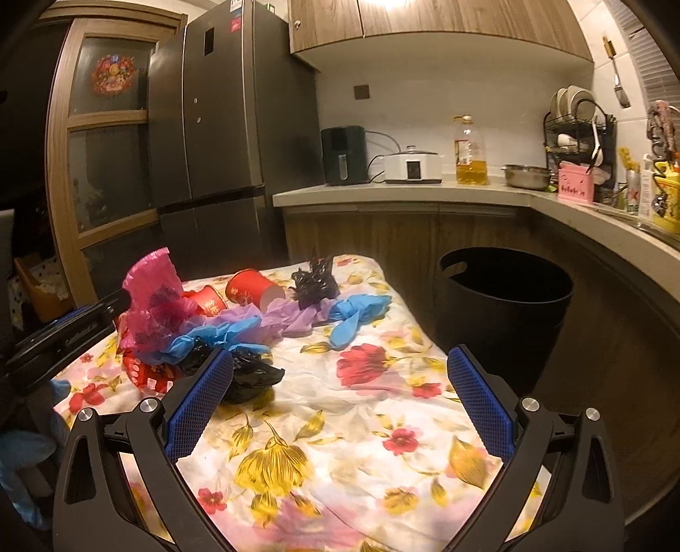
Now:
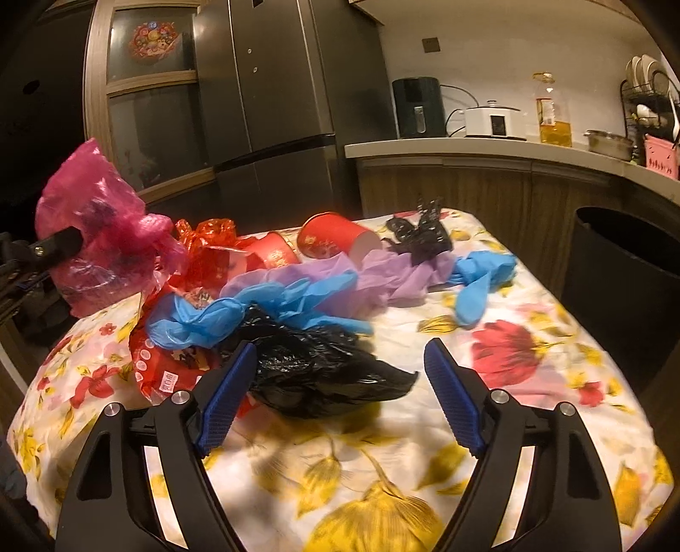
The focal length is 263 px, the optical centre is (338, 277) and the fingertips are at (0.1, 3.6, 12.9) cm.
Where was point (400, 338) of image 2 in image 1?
[289, 356]
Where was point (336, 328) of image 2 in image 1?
[246, 349]
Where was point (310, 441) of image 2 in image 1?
[234, 417]
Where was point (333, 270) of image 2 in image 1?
[246, 314]
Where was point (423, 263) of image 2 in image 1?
[309, 307]
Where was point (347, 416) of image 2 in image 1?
[255, 401]
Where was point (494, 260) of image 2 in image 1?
[364, 301]
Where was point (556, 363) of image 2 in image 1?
[400, 370]
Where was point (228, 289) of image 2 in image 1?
[182, 329]
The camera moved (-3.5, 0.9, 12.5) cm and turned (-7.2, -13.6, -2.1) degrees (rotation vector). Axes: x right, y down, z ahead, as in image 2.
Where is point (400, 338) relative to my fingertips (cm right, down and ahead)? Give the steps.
In image 1: (289, 356)
Lens distortion: too large to triangulate
Depth by eye ≈ 19.5 cm
Right of the camera ≈ 4.8 cm
Down from the camera ≈ 4.7 cm
From the fingertips = (right, down, depth) - fingertips = (4.8, 4.7, 19.5) - (0.1, 3.6, 12.9) = (4.7, 1.1, 6.6) cm
Is that point where the fingertips would close? no
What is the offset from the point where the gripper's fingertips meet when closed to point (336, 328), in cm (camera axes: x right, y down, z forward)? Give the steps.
In image 1: (246, 349)
Lens distortion: too large to triangulate
Depth by eye ≈ 16.2 cm
Right of the camera = (x - centre x) * depth / focal length = (336 - 338) * 16.2 / 263 = -0.1 cm
Down from the camera = (y - centre y) * depth / focal length = (328 - 277) * 16.2 / 263 = 3.1 cm
From the fingertips = (right, down, depth) - fingertips = (-0.1, 3.1, 16.2) - (0.1, 3.6, 12.9) = (-0.2, -0.5, 3.3) cm
Is that point where the fingertips would close? no
